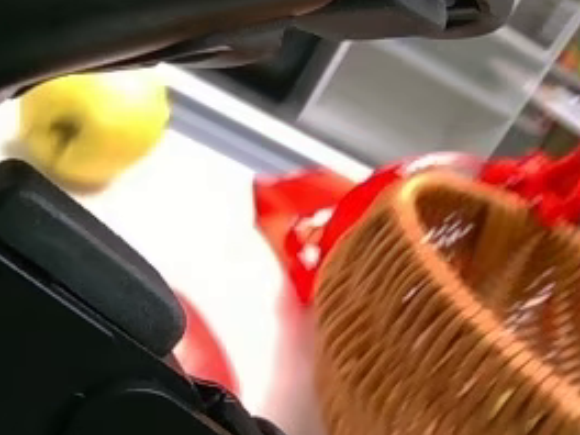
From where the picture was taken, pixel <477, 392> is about 9 inches away.
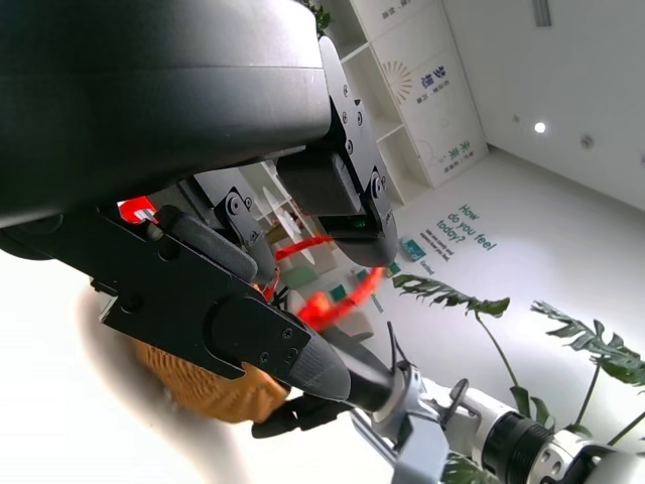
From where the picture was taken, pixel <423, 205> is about 169 inches away.
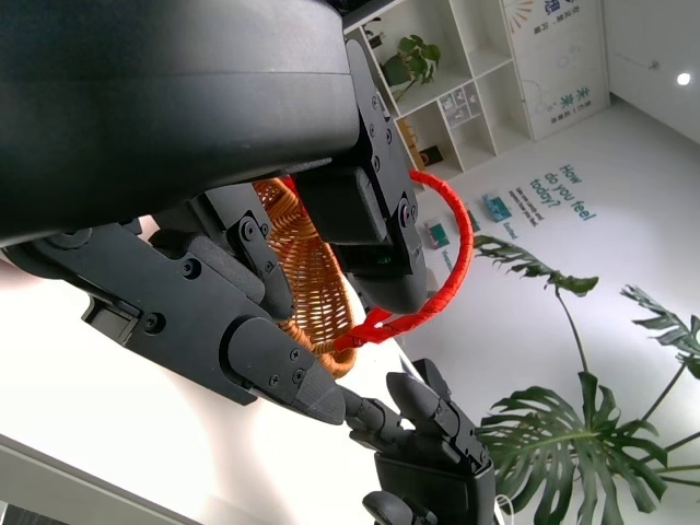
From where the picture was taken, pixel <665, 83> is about 121 inches away.
